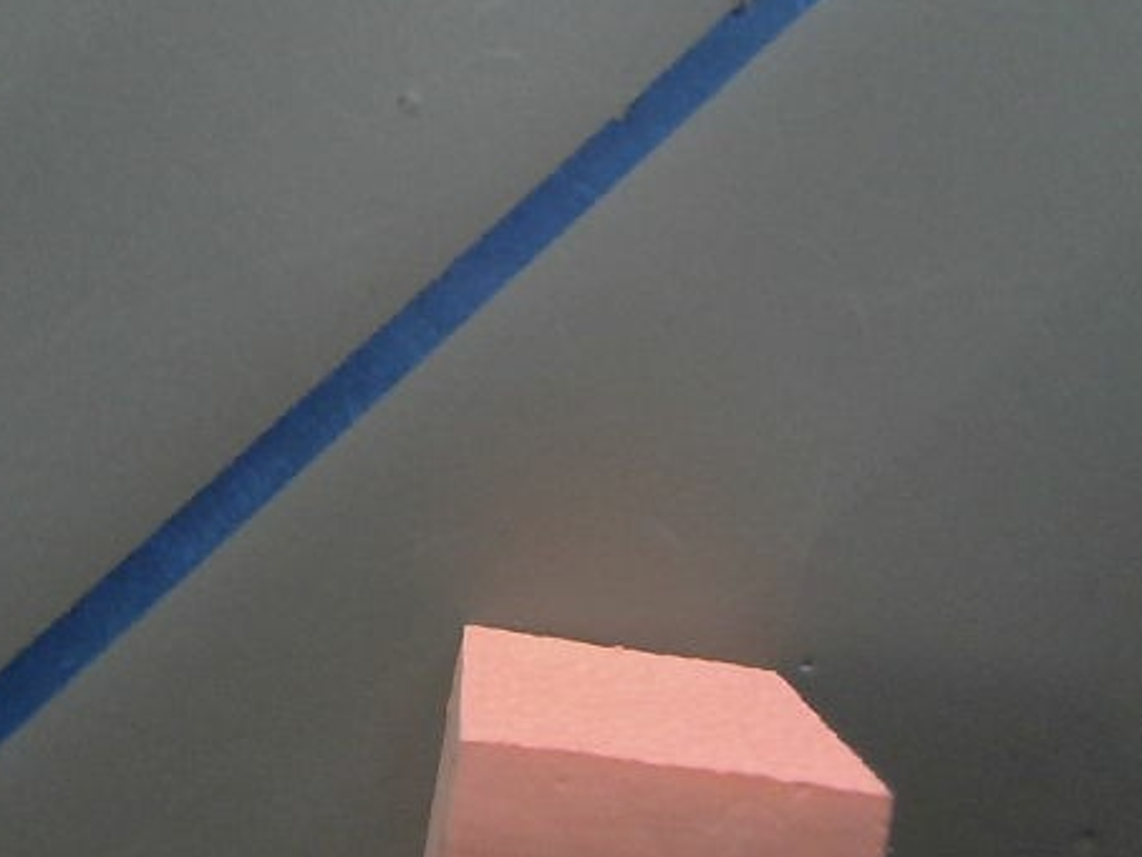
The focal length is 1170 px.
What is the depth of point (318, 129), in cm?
21.7
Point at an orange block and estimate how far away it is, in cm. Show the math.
Position in the image: (616, 764)
Edges: (445, 751), (889, 817)
Apparent span = √((889 − 445)² + (817 − 751)²) = 449 px
Physical span ≈ 6.1 cm
Distance from the camera = focal length × physical span / apparent span = 1170 × 6.1 / 449 = 15.9 cm
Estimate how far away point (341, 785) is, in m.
0.210
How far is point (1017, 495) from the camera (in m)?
0.225
